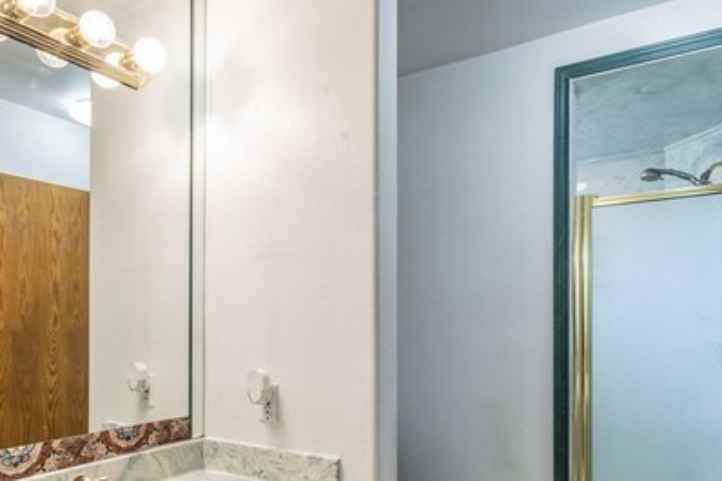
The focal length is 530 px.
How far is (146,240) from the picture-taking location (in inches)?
61.6

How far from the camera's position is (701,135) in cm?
225

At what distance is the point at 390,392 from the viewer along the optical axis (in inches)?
53.2

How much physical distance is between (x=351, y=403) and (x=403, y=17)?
4.75 feet

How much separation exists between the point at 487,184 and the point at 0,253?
1.77m

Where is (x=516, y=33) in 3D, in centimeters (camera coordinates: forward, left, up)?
(220, -61, 81)

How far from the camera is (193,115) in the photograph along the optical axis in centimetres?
168

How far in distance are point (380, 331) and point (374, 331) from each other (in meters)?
0.02

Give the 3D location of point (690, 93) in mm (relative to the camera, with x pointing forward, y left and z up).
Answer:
(2222, -1316, 579)

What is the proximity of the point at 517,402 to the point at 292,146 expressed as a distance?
1.39 m

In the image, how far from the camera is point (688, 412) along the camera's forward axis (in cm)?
199

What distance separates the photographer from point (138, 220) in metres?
1.56

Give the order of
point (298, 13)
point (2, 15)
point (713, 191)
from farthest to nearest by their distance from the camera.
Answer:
point (713, 191) → point (298, 13) → point (2, 15)

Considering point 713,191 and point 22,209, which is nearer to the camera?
point 22,209

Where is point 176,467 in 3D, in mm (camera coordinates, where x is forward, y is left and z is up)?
(1439, 520, -643)

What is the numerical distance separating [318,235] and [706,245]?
1.54m

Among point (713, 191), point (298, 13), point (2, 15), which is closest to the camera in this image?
point (2, 15)

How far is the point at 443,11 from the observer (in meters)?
2.01

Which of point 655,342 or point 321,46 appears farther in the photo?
point 655,342

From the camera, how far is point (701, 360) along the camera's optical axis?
1.98 m

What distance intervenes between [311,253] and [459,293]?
1.07 metres

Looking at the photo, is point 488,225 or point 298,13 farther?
point 488,225

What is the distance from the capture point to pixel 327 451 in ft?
4.37
